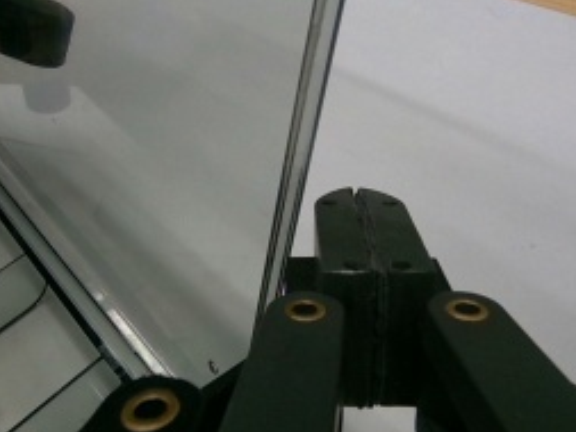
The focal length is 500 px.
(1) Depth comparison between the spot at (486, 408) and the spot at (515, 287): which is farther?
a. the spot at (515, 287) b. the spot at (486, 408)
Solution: a
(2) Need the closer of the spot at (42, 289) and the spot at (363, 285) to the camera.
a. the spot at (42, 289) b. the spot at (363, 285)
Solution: b
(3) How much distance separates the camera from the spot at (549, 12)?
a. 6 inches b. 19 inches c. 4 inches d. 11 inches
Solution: d
